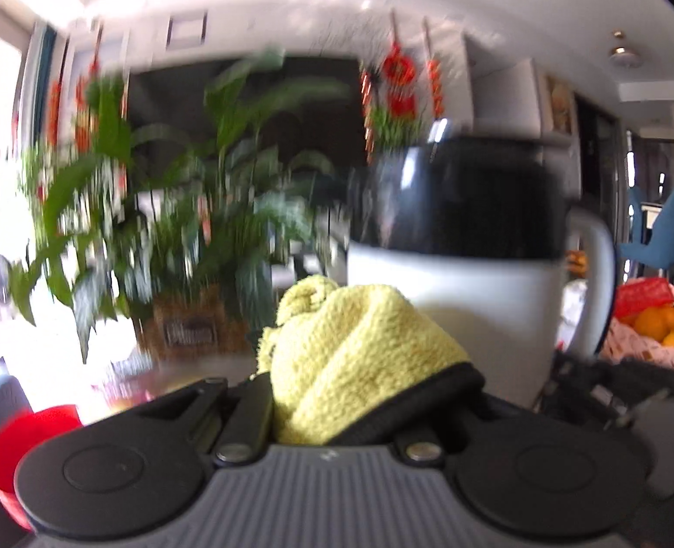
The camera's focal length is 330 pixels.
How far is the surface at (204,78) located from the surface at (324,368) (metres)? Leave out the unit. 2.44
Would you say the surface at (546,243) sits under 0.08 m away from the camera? Nope.
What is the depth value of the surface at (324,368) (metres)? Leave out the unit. 0.08
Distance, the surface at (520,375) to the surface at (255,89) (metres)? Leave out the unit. 2.34
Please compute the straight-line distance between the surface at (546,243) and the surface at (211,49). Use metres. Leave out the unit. 2.58
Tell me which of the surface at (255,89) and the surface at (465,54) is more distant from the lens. surface at (465,54)
